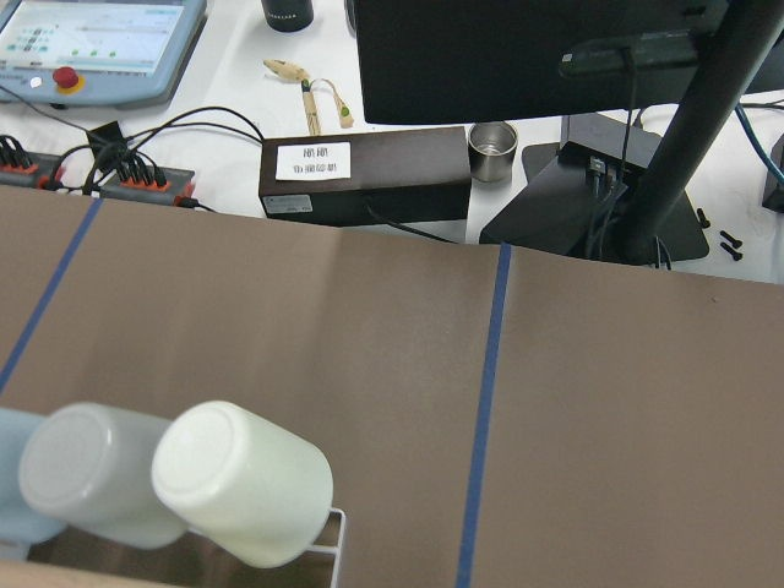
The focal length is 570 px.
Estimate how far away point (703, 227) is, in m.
0.631
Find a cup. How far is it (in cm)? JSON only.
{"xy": [246, 480], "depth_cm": 28.1}
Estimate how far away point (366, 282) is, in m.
0.503
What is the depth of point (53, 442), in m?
0.288
